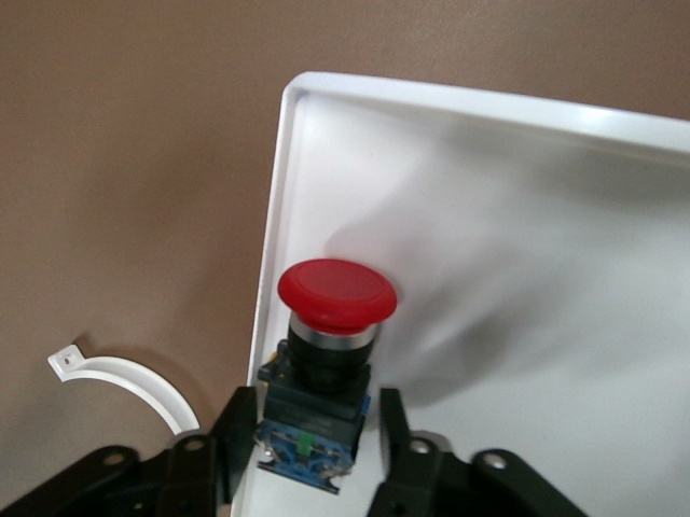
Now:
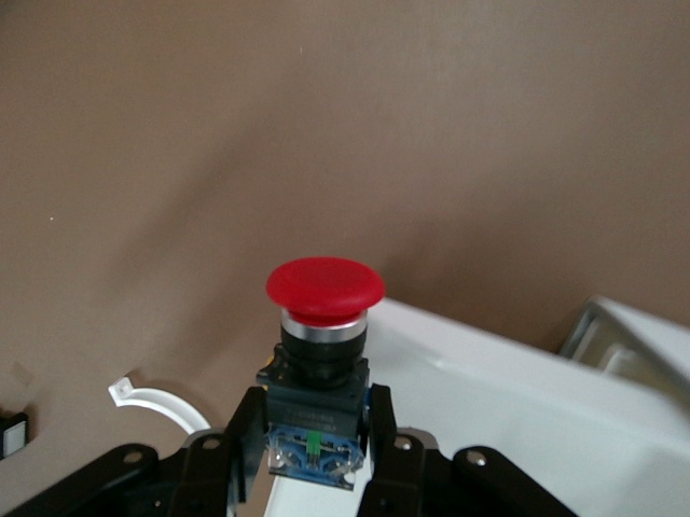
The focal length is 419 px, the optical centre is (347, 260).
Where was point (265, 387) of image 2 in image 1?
on the gripper
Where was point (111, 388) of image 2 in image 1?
[52, 358]
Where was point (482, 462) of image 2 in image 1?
on the gripper
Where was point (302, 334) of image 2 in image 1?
moved
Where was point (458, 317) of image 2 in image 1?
hidden
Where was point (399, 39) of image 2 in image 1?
out of view
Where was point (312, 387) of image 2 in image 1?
moved
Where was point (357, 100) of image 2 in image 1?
out of view
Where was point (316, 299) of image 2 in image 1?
moved
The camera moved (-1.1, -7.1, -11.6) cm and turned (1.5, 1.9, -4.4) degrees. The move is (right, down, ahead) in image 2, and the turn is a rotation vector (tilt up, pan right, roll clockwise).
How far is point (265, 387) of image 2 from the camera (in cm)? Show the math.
Match in image 1: it moves with the camera, so can't triangulate
Estimated depth ~ 14.9 cm
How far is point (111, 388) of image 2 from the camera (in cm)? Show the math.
Match in image 1: (52, 358)
Lens distortion: small
With the camera's turn undone = (52, 358) rotated by (-1.5, -1.9, 4.4) degrees = (22, 348)
Shift in x = 22 - 111 = -89 px
Pixels from centre = 22 - 347 = -325 px
Depth = (focal length * move right - pixels from centre * move ahead) / shift = (419 * (-1.1) - (-325) * (-11.6)) / (-89) = (-460.9 - 3770) / (-89) = -4230.9 / (-89) = 47.5 cm
